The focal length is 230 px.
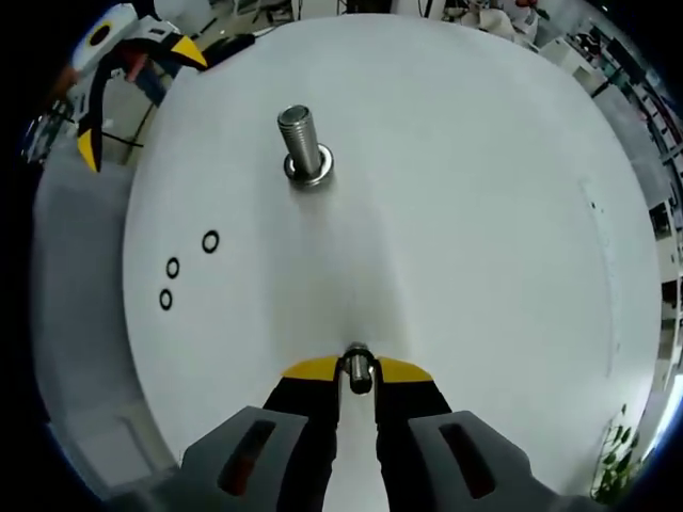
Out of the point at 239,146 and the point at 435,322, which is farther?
the point at 239,146

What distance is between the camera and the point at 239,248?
157 millimetres

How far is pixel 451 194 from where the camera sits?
162 millimetres

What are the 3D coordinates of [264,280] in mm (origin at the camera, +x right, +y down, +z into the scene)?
(-60, 13, 152)

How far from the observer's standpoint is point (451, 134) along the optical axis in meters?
0.175

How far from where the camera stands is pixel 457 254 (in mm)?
153

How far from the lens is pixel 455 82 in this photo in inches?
7.60

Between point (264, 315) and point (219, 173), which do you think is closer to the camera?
point (264, 315)

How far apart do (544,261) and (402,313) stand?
14.8 centimetres

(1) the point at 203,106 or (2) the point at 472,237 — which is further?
(1) the point at 203,106

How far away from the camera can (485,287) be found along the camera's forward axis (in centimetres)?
14.8

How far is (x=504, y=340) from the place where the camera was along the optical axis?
140 mm

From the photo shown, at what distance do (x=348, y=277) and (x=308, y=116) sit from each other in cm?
10.3

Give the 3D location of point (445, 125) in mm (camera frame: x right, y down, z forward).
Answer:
(93, -131, 177)

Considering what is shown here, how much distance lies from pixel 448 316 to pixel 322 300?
8.8cm

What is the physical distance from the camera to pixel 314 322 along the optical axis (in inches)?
5.75

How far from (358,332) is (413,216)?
0.298ft
